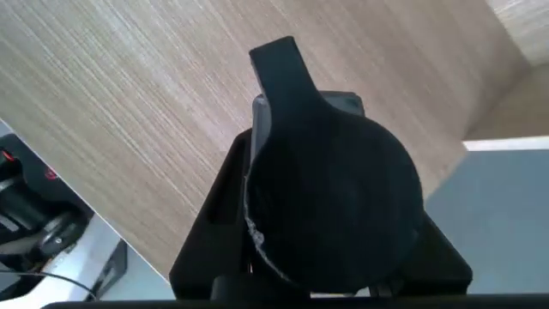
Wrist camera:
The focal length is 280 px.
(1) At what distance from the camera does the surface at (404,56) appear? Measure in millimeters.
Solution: Approximately 303 mm.
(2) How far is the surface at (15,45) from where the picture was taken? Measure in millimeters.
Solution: Approximately 226 mm.
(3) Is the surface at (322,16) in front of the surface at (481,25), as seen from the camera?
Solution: Yes.
